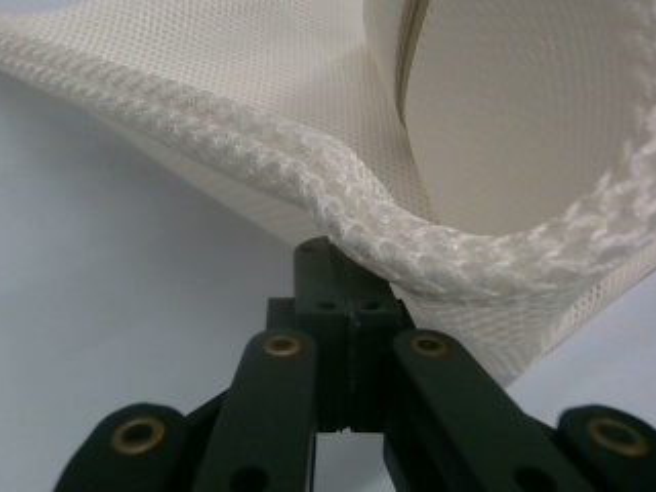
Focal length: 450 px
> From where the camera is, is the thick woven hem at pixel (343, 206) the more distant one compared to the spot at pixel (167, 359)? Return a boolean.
False
